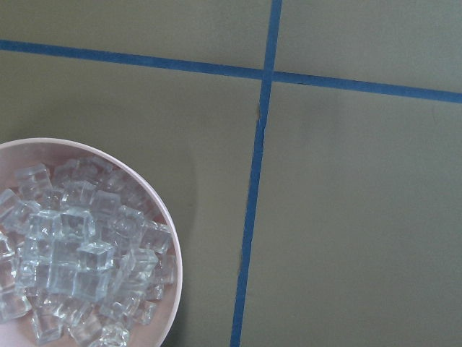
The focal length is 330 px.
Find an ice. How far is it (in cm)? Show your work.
Location: (95, 254)
Opposite edges: (79, 255), (112, 255)
Span in pixels = 112 - 79 = 33 px
Actual span ≈ 3.0 cm
Distance from the camera = focal length × actual span / span in pixels = 330 × 3.0 / 33 = 30.0 cm
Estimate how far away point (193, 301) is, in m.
0.350
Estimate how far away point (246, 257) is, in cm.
34.8
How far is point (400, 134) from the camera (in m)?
0.340
